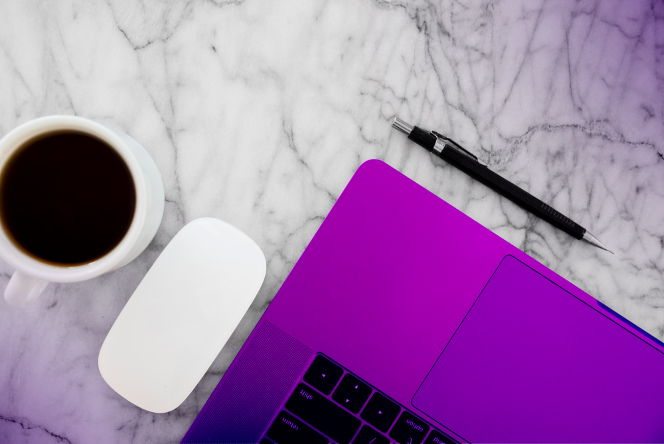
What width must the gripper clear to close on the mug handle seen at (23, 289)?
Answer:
1.6 cm
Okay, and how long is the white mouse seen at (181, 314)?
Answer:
10.9 cm
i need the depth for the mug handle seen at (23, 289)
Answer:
20.8 cm
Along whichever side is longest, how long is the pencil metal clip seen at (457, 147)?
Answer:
4.1 cm
